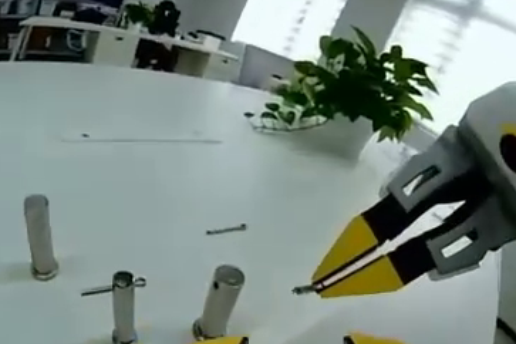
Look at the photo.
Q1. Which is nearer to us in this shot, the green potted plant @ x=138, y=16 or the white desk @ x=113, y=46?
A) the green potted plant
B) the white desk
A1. B)

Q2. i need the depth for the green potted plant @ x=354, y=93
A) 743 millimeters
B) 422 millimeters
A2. A)

